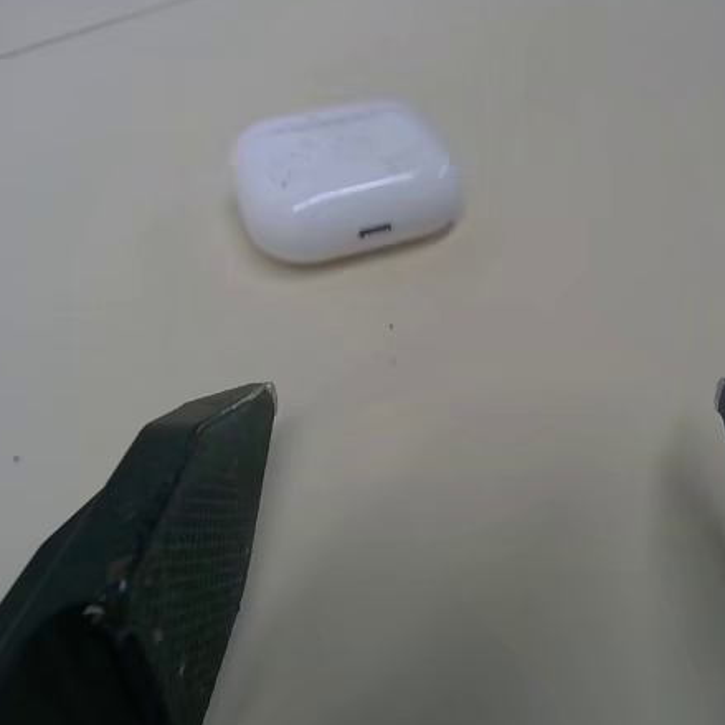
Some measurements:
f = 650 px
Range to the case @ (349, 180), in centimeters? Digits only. 14.1
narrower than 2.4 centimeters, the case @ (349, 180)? No.
